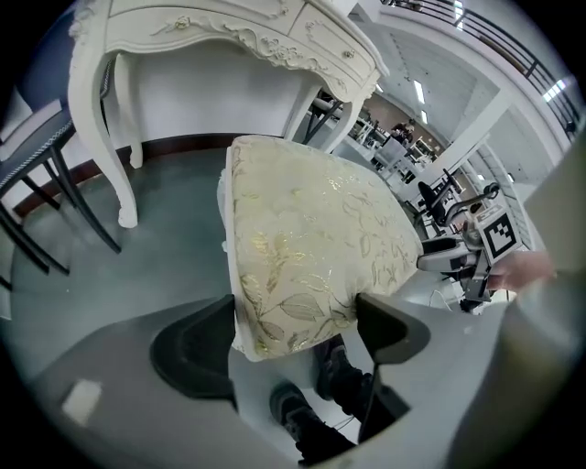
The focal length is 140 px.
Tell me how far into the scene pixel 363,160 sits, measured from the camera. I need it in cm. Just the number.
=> 198.1
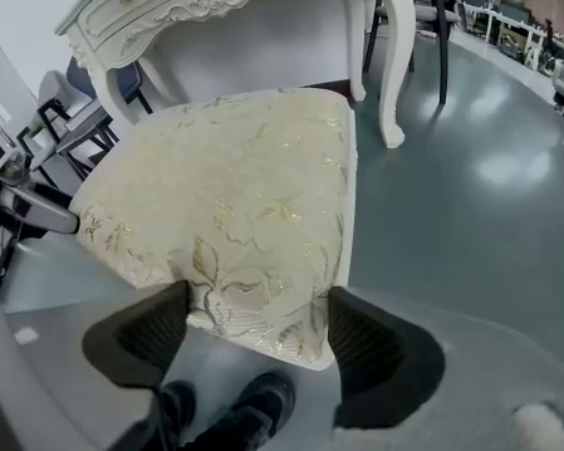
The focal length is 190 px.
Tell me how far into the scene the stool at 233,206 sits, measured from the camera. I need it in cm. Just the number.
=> 10.7
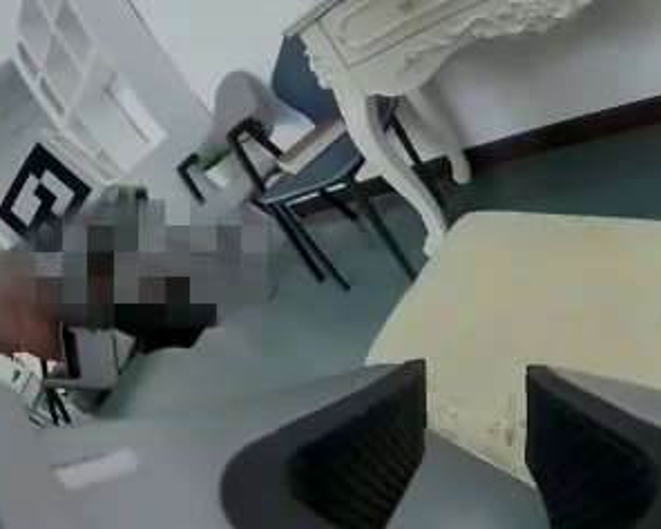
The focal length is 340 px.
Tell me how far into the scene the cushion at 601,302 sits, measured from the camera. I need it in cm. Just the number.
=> 21.5
